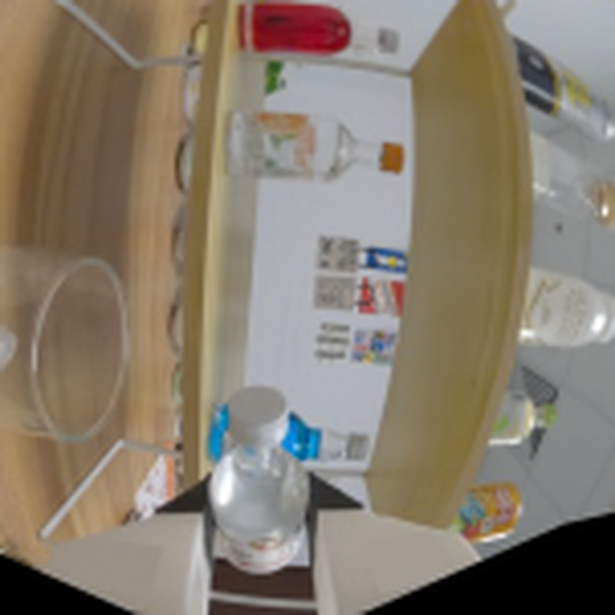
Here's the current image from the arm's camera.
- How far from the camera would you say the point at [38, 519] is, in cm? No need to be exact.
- about 20cm
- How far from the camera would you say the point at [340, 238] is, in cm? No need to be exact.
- about 198cm
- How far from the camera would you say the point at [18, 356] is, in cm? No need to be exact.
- about 7cm
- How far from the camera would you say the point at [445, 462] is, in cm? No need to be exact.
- about 22cm
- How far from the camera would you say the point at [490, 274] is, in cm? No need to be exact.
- about 19cm
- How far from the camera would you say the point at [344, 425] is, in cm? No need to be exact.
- about 219cm
